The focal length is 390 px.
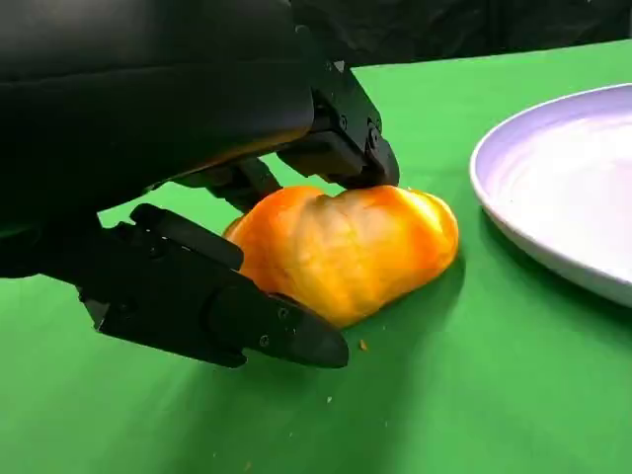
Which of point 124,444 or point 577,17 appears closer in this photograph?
point 124,444

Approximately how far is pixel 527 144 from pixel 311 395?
187mm

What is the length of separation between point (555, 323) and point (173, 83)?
14.1cm

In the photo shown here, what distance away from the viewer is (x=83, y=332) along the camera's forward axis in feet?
0.64

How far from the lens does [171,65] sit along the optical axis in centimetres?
6.2

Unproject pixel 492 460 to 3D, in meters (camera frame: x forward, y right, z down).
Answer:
(0.106, 0.047, 0.061)

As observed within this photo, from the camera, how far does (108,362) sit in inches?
6.77

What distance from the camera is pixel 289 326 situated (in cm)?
11.1

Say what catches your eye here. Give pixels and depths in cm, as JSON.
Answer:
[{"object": "plate", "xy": [563, 188], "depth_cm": 19.9}, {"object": "bread", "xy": [347, 248], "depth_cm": 13.7}]

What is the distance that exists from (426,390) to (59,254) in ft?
0.36

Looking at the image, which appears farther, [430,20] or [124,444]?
[430,20]

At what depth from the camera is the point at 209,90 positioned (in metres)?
0.07

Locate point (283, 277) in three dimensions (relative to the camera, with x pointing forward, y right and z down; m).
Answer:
(0.135, -0.013, 0.014)

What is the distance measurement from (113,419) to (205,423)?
40 mm

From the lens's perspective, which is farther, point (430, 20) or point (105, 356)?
point (430, 20)

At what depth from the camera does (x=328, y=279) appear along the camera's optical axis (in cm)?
13.5

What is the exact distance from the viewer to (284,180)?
295 mm

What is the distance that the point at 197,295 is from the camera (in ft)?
0.32
